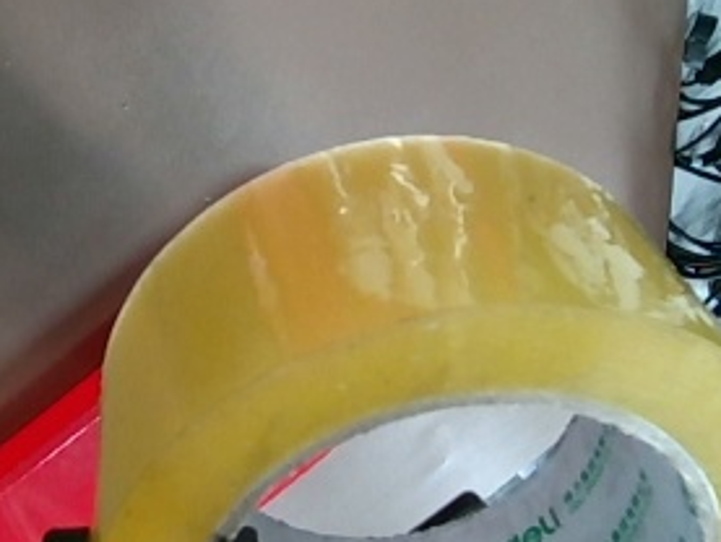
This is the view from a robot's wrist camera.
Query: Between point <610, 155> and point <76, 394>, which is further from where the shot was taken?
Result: point <610, 155>
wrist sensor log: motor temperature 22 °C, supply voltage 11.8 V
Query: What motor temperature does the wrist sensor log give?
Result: It reads 22 °C.
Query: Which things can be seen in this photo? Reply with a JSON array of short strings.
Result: ["roll of yellowish clear tape", "red object", "grey-brown surface", "black cables"]
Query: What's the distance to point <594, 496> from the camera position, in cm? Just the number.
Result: 19.9
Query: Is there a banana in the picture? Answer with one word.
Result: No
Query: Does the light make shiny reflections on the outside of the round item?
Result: Yes, it has shiny reflections.
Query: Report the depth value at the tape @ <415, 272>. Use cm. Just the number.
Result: 13.8
